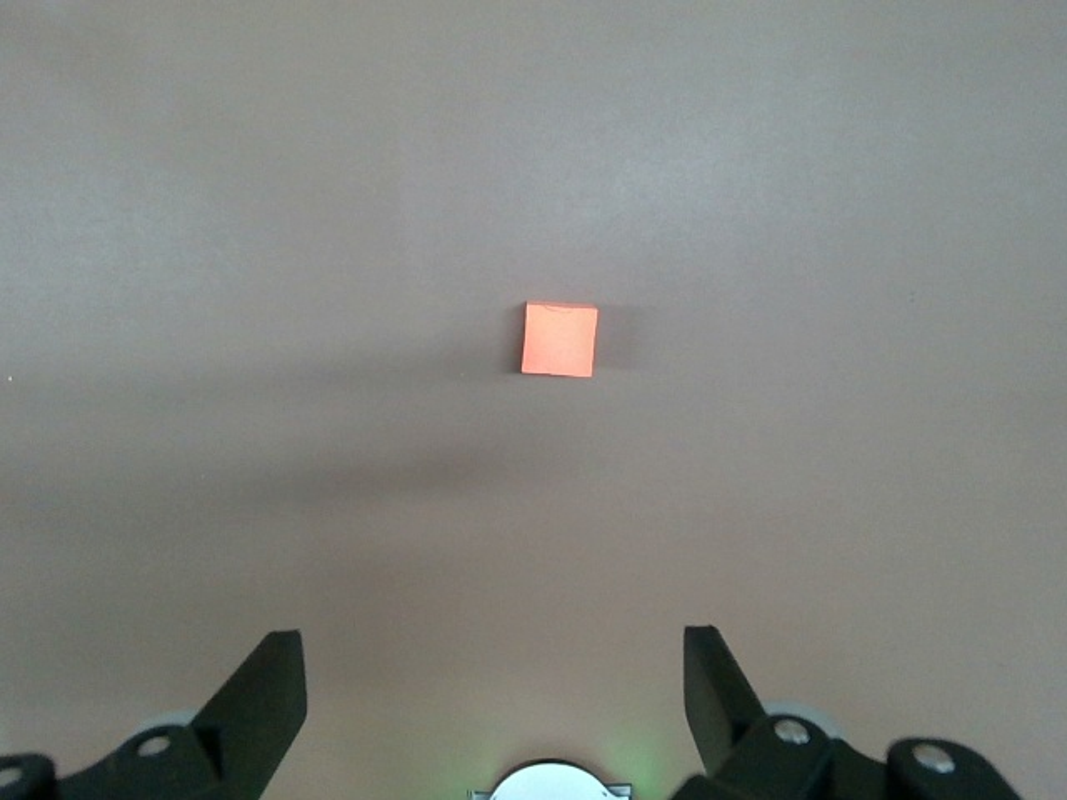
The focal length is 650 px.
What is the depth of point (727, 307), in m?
0.611
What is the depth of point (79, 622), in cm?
70.1
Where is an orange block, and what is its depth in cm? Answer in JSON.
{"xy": [561, 329], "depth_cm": 57.4}
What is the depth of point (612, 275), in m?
0.608
